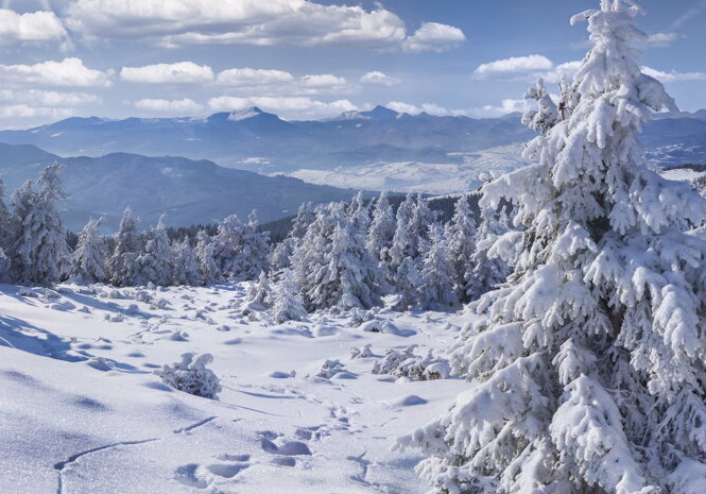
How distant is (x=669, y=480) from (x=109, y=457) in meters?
7.34

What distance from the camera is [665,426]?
9.60 meters

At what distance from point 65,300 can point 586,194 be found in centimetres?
3197

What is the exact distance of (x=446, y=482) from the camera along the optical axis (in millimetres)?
8671

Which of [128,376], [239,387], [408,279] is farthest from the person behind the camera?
[408,279]

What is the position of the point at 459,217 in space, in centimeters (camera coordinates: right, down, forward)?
(784, -230, 5332)

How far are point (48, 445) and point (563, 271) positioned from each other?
7.58m

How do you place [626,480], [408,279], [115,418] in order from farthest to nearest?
[408,279], [115,418], [626,480]

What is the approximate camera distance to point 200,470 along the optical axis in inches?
410

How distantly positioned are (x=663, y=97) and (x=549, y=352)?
376 centimetres

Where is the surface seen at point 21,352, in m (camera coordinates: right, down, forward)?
(-8.11, 2.59, 16.24)

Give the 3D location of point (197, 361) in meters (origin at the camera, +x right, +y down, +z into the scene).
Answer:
(-3.97, 2.92, 17.40)

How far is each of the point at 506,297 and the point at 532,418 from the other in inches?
64.2

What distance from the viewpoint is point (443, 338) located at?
3194 centimetres

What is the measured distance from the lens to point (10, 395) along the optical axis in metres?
11.0

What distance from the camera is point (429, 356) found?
994 inches

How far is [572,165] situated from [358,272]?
131 ft

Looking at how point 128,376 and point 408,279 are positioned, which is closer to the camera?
point 128,376

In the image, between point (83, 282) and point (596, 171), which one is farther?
point (83, 282)

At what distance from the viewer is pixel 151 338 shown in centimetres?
2752

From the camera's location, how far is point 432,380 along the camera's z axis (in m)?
21.7

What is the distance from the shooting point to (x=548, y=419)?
9.99 metres

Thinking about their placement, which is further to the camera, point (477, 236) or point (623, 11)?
point (477, 236)
